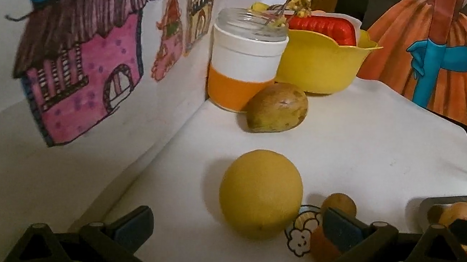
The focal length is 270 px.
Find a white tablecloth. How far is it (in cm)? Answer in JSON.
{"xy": [361, 139], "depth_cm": 30.8}
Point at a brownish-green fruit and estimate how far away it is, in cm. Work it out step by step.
Position in the image: (277, 107)
Edges: (244, 108), (308, 106)
Size in the image = sqrt((308 - 244)^2 + (108 - 106)^2) = 64 px
Real size: about 6.7 cm
Distance = focal length * real size / size in the image = 270 * 6.7 / 64 = 28.3 cm
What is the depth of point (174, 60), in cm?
18.7
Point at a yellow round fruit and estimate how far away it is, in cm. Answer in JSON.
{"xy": [261, 193], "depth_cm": 15.4}
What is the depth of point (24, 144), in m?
0.083
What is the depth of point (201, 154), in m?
0.238
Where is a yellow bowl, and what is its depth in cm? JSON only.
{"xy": [322, 64], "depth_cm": 31.9}
